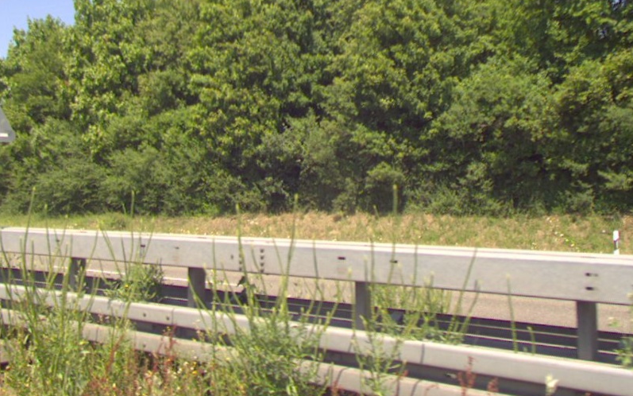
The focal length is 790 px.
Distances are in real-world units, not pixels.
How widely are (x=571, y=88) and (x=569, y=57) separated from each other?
1686 mm

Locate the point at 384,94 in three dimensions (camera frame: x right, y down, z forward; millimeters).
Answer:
(2575, -3899, 30916)

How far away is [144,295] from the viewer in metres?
12.5

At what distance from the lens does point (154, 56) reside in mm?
40372

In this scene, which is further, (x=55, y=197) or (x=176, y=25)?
(x=55, y=197)

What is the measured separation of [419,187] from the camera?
3034cm

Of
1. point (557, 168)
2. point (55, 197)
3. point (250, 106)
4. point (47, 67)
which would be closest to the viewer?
point (557, 168)

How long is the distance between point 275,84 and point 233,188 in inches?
190

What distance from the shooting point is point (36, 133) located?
139ft

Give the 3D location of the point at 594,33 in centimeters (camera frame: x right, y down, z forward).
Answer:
(940, -545, 2796)

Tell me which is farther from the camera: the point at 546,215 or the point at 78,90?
the point at 78,90

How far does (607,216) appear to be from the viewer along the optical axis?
26.2 metres

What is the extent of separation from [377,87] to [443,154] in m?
3.42

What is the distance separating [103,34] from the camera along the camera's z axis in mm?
43143

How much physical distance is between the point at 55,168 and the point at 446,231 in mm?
23752

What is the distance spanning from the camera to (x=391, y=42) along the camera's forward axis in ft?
102

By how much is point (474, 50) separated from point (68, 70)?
22560 millimetres

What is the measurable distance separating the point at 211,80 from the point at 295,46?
4.51m

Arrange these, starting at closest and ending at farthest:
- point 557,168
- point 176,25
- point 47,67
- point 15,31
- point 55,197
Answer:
point 557,168, point 176,25, point 55,197, point 47,67, point 15,31

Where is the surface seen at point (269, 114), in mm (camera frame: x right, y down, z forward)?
(-2045, -3497, 33738)

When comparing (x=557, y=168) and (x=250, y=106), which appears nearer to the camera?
(x=557, y=168)

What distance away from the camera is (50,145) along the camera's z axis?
1691 inches

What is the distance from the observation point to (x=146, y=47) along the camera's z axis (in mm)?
41675
